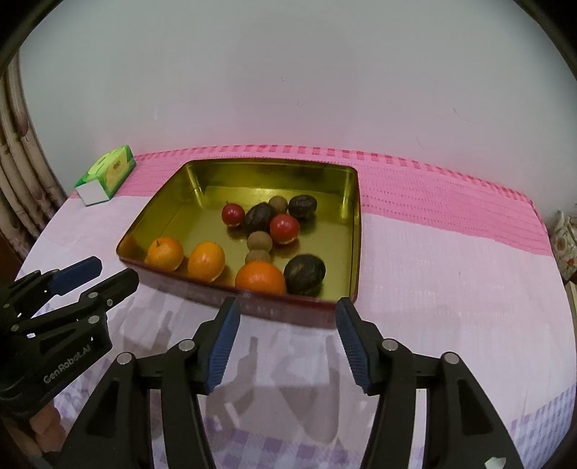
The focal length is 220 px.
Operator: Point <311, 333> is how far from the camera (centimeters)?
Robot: About 17.3cm.
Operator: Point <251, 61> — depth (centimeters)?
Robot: Its depth is about 26.8cm.
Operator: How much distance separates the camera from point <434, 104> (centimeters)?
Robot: 24.6cm or so.
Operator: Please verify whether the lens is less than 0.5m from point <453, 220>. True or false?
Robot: true
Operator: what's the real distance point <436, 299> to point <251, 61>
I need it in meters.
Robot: It's about 0.418m.
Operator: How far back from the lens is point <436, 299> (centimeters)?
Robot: About 17.9cm from the camera.
